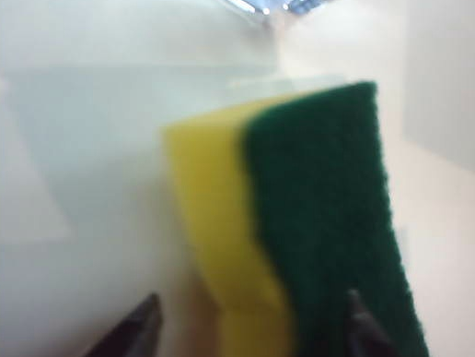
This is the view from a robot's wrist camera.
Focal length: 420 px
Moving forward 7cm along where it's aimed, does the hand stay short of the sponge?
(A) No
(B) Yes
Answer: A
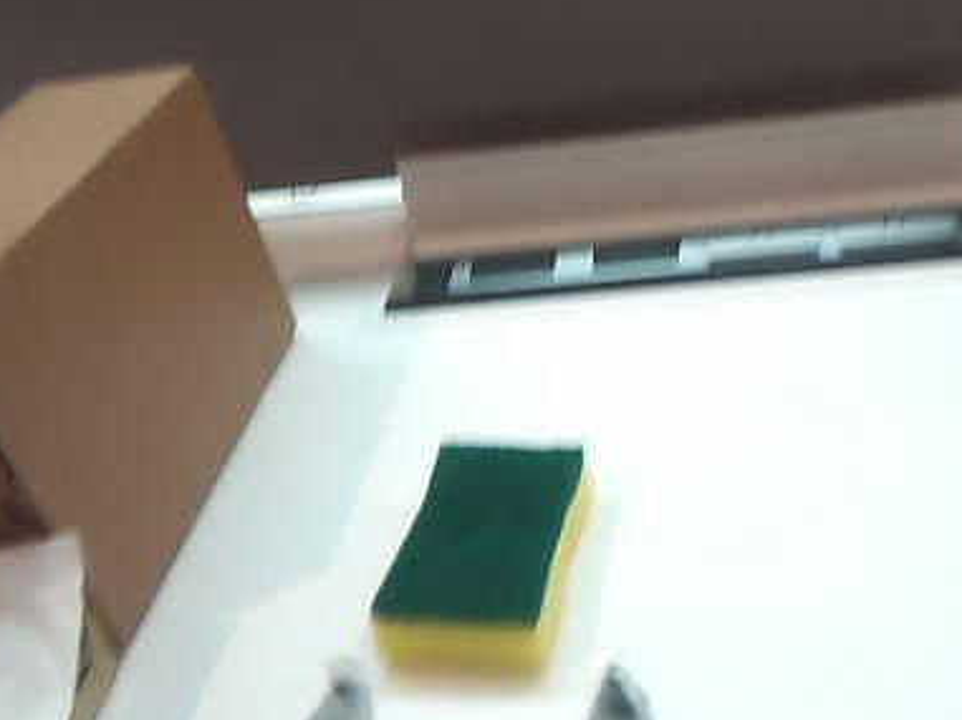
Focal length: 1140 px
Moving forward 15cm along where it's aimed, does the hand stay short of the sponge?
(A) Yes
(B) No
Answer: A
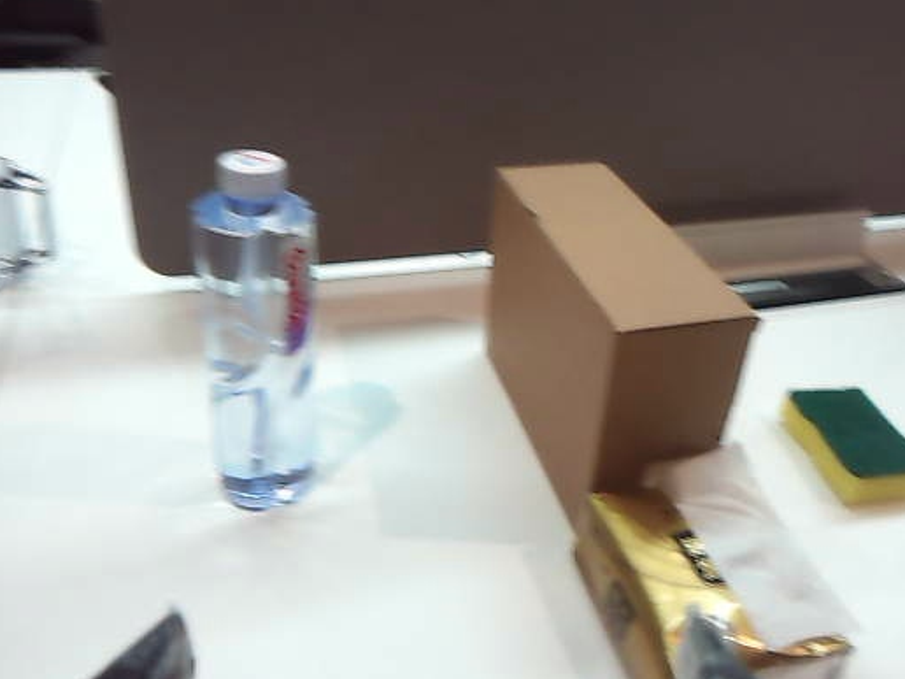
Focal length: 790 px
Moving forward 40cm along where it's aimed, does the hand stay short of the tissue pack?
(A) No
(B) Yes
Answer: A
